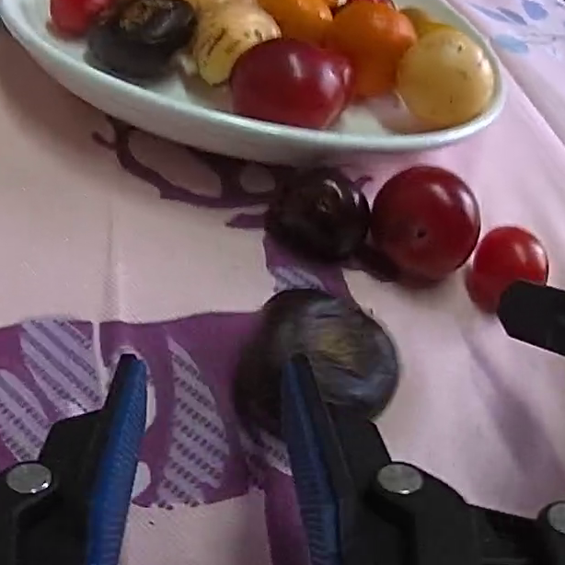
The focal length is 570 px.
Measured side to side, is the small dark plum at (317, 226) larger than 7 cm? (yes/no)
no
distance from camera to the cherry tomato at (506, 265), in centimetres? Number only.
17.8
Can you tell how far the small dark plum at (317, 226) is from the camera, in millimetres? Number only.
176
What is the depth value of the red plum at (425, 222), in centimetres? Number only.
17.2
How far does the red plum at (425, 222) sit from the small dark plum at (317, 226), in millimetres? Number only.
35
